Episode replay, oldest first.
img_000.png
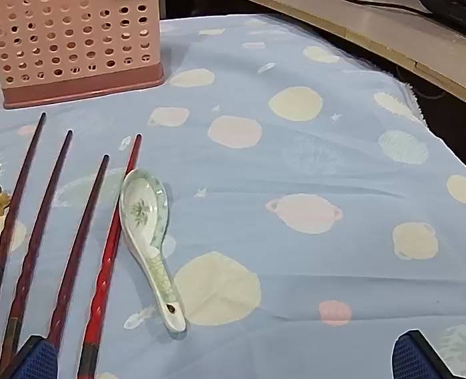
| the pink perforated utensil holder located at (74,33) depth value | 0.375 metres |
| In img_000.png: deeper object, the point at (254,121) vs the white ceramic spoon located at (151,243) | the point at (254,121) |
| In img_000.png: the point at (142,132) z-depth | 0.363 metres |
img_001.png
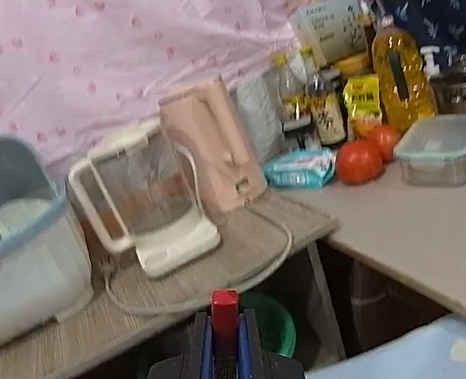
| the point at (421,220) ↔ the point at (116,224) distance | 0.502 metres |
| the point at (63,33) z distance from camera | 0.759 metres |
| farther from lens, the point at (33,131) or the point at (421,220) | the point at (33,131) |
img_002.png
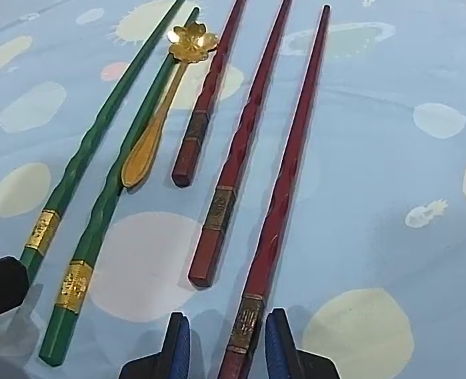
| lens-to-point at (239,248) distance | 0.147 metres |
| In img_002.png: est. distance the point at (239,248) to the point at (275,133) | 0.058 metres |
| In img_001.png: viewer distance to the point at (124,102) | 0.851 metres |
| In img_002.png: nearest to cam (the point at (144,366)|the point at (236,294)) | the point at (144,366) |
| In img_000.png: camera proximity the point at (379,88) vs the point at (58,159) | the point at (58,159) |
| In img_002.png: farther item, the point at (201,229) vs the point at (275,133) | the point at (275,133) |
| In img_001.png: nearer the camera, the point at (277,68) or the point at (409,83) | the point at (409,83) |
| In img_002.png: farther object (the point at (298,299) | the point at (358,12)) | the point at (358,12) |
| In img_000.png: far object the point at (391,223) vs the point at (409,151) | the point at (409,151) |
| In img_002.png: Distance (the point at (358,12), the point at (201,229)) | 0.182 metres |
